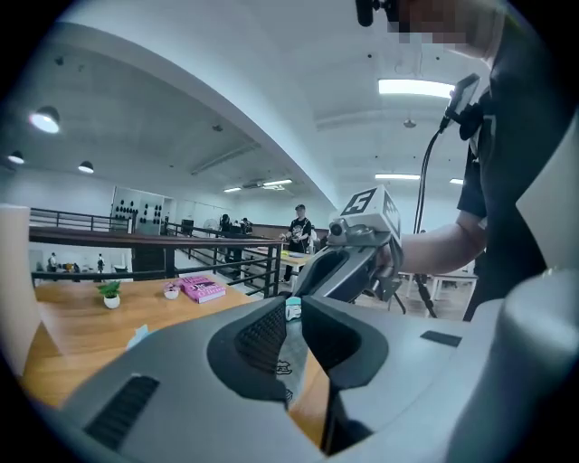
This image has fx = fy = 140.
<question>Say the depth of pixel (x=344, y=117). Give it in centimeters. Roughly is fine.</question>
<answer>205 cm</answer>
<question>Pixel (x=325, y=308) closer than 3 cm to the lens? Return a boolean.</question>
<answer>False</answer>
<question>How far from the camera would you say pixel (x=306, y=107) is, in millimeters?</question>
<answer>1975 mm</answer>
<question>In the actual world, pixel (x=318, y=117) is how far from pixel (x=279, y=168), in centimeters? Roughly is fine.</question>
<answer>219 cm</answer>
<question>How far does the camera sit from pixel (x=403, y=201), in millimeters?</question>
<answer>3539 mm</answer>
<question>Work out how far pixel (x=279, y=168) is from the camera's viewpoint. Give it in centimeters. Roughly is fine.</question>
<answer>423 cm</answer>
